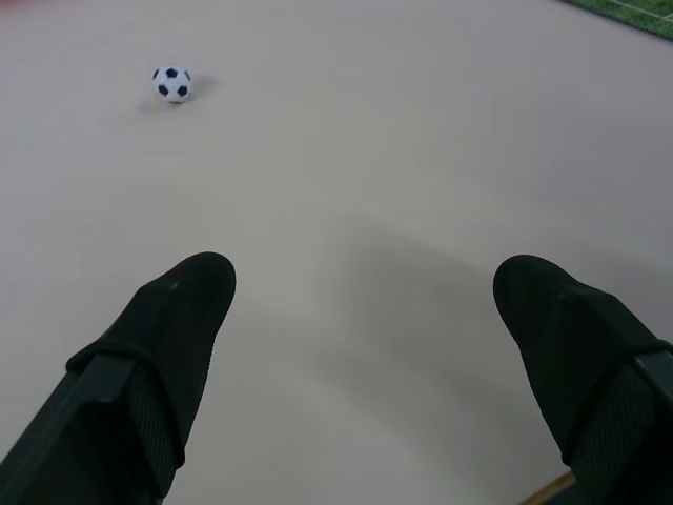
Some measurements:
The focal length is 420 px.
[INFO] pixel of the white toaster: White toaster not visible.
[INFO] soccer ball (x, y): (x=171, y=84)
